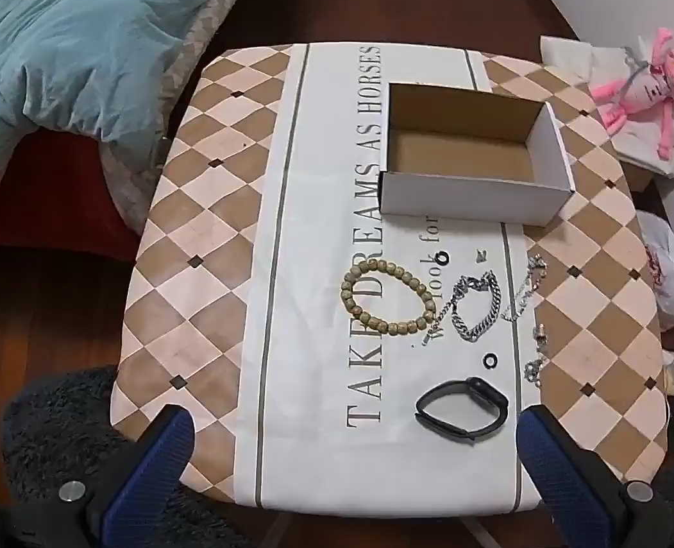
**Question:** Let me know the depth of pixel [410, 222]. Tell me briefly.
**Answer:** The camera sees pixel [410, 222] at a depth of 0.375 meters.

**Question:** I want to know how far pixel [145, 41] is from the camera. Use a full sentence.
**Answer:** Seen from the camera, pixel [145, 41] lies at a depth of 0.405 meters.

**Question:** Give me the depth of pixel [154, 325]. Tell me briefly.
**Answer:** The camera depth at pixel [154, 325] is 0.348 meters.

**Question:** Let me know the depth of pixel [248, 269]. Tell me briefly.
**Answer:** The distance between the lens and pixel [248, 269] is 0.365 meters.

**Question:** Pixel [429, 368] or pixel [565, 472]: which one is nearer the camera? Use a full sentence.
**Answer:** In the comparison between pixel [429, 368] and pixel [565, 472], the closer to the camera is pixel [565, 472].

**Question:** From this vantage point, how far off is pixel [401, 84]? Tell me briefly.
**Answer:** From the lens, pixel [401, 84] is about 0.362 meters away.

